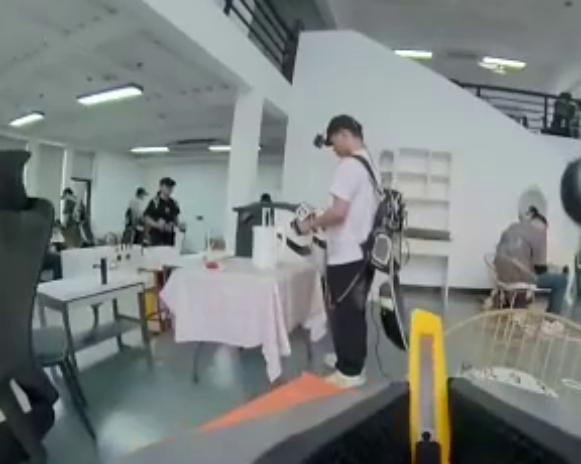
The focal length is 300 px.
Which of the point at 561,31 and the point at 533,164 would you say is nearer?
the point at 533,164

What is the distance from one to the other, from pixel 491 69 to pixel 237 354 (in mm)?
8426

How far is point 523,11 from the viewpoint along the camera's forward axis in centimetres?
400.9

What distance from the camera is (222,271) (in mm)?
1718

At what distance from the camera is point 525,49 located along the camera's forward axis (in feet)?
16.403

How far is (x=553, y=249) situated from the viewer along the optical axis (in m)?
2.949

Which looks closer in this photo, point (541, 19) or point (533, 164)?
point (533, 164)

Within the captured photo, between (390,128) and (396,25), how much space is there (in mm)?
4068

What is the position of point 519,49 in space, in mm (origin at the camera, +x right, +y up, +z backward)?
(4851, 4512, -5073)

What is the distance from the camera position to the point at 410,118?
3.480 m

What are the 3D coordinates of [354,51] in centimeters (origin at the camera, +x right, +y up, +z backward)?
(66.6, 238.1, -368.7)

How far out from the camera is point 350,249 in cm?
153.0

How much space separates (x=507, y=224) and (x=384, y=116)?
7.000 feet

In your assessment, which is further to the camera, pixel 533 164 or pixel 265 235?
pixel 533 164

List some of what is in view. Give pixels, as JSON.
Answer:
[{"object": "knife", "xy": [428, 438]}]

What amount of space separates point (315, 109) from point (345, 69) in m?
0.665

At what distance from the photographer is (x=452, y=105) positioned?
331.1cm

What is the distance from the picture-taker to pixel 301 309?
170.4 centimetres
